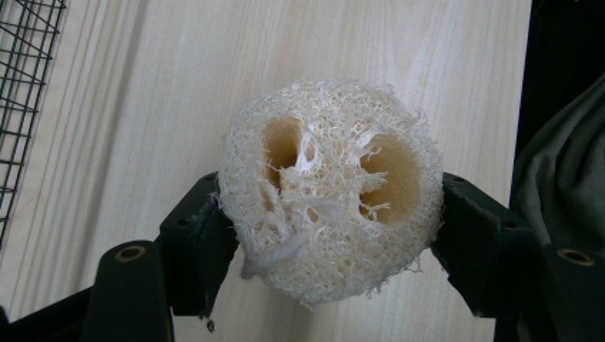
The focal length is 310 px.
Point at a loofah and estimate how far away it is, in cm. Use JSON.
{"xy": [330, 168], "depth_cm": 7.9}
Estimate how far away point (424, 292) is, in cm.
15.8
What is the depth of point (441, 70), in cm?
16.9
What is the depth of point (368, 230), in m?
0.08
